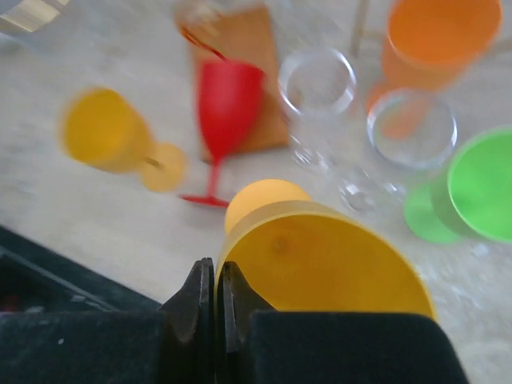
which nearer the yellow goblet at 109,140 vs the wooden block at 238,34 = The yellow goblet.
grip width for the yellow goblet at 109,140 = 66 mm.
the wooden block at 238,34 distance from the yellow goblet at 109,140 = 243 mm.
